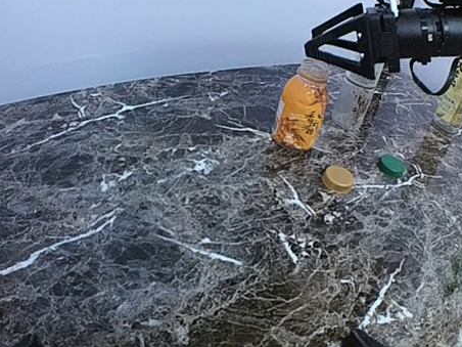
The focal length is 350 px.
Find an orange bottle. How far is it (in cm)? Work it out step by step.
Location: (299, 114)
Opposite edges: (280, 99), (325, 111)
Size in the image = sqrt((325 - 280)^2 + (111 - 99)^2) = 47 px
True size ≈ 5.9 cm
Depth = focal length * true size / size in the image = 350 * 5.9 / 47 = 43.9 cm
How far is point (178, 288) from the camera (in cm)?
28.9
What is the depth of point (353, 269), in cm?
31.3
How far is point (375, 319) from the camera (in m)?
0.27
